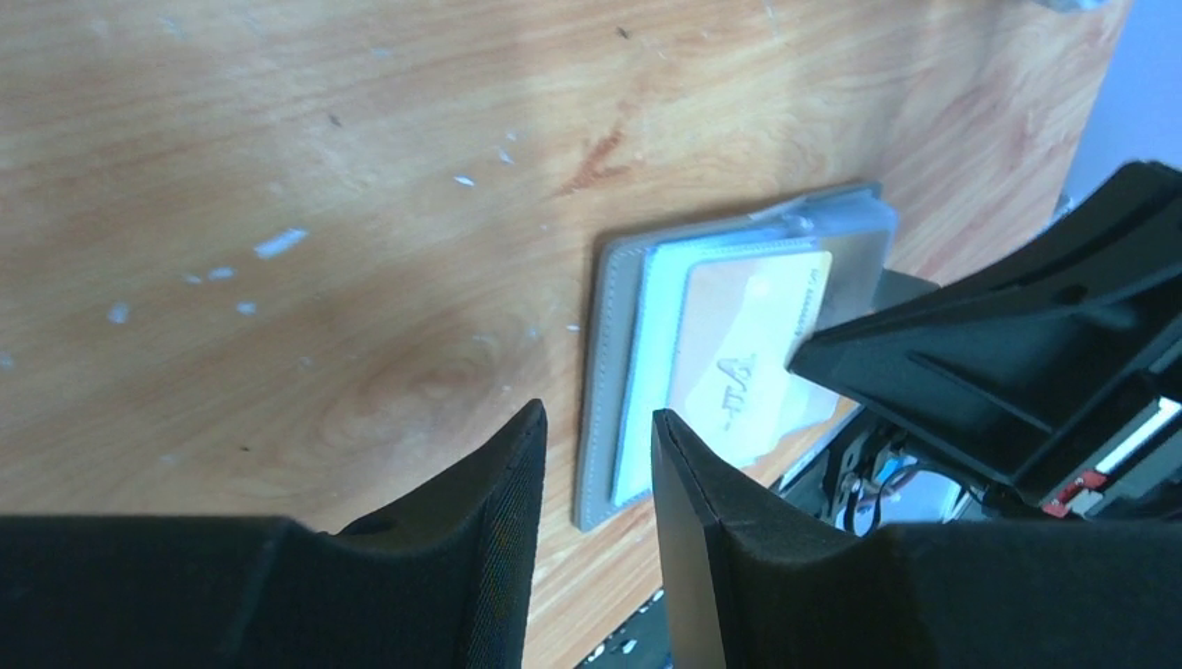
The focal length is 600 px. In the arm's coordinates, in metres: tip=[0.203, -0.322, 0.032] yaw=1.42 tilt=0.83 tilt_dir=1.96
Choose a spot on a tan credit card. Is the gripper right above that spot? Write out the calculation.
Tan credit card: pixel (753, 298)
Going straight down, the gripper lands at: (538, 376)
Error right in the picture ~ 0.071 m
Error up in the picture ~ 0.009 m
Picture right, in the arm's axes = (cos(yaw), sin(yaw)) = (cos(1.42), sin(1.42)) = (0.150, 0.989)
Picture up, in the arm's axes = (-sin(yaw), cos(yaw)) = (-0.989, 0.150)
Move = error right * picture right + error up * picture up = 0.071 * (0.150, 0.989) + 0.009 * (-0.989, 0.150) = (0.002, 0.072) m
New position = tip + move = (0.203, -0.322) + (0.002, 0.072) = (0.205, -0.250) m
Length of the move = sqrt(0.002**2 + 0.072**2) = 0.072 m
Lined up (within 0.02 m)? 0.072 >= 0.02, so no
